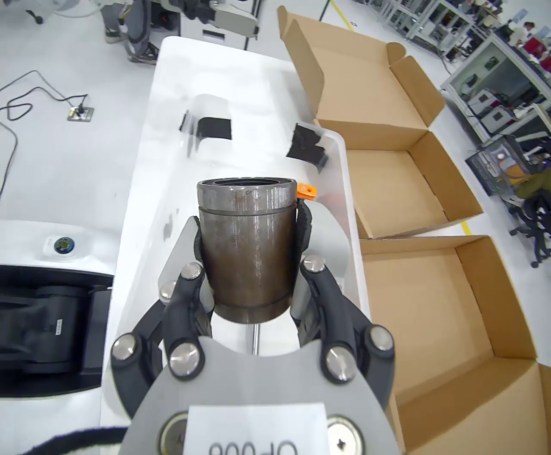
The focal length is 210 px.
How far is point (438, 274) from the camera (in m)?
0.352
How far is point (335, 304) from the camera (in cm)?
7.4
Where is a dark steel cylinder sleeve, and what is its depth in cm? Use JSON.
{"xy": [246, 257], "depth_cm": 9.7}
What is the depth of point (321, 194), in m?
0.299
